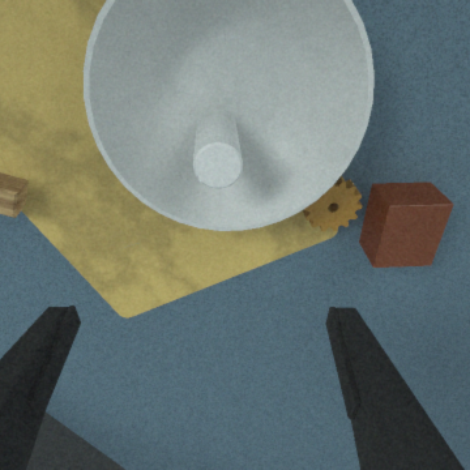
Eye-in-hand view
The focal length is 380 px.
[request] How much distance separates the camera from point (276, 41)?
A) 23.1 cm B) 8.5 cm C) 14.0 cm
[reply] A)
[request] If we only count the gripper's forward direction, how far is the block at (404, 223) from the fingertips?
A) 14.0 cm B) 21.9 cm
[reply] A)
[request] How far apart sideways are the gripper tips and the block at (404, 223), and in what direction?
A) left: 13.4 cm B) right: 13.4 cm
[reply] B)
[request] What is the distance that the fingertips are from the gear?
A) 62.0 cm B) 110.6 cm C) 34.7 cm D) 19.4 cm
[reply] D)
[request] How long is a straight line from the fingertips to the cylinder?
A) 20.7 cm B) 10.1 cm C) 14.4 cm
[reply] B)
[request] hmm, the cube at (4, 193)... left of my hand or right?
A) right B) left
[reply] B)
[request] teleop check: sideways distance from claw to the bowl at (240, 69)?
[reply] Right: 1.4 cm
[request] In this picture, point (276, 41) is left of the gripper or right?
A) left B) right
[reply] B)
